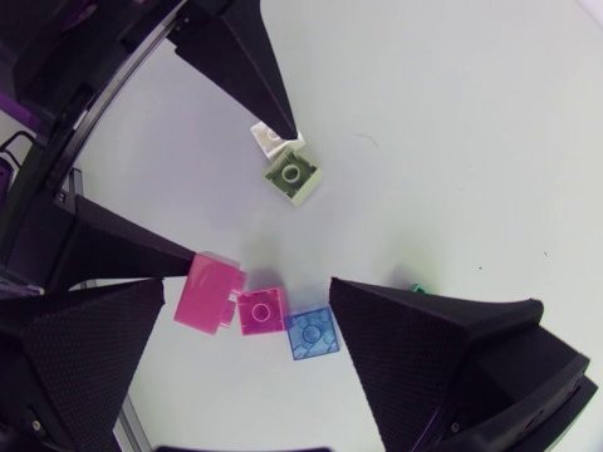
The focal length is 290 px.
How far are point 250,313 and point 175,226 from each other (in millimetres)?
113

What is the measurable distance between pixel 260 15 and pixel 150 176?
0.733ft

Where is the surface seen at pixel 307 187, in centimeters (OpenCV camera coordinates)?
(0.4, -2.7, 20.5)

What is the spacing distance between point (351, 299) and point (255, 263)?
0.426ft

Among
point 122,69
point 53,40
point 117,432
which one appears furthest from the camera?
point 117,432

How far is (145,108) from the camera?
0.951 feet

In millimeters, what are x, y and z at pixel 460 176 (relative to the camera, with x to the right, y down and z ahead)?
(126, -36, 197)

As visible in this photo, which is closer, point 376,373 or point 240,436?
point 376,373

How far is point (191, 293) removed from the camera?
108 millimetres

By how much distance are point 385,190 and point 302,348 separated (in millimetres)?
127

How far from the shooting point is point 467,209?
0.628 ft

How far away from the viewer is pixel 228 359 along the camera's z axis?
0.208 metres

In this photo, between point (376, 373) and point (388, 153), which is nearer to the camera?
point (376, 373)

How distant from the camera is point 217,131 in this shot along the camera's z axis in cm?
25.4

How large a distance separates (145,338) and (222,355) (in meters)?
0.141

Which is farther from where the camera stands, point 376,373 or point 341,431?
point 341,431

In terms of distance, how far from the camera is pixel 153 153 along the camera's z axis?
268mm

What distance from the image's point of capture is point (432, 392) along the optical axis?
55mm

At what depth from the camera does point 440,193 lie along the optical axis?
0.199 meters

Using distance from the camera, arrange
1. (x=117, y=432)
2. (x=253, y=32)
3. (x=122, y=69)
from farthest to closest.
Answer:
(x=117, y=432) → (x=253, y=32) → (x=122, y=69)

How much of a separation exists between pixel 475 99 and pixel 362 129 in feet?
0.377

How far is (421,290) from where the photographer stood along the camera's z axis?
0.561 feet

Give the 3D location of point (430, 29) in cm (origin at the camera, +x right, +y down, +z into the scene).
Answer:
(14.6, -19.8, 22.6)
